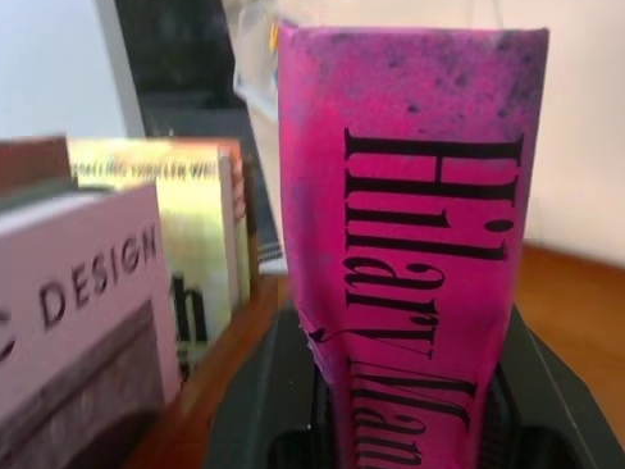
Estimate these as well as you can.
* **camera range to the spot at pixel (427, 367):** 64 millimeters
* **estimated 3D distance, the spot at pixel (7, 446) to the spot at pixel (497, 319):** 103 millimeters
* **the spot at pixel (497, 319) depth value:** 60 millimeters
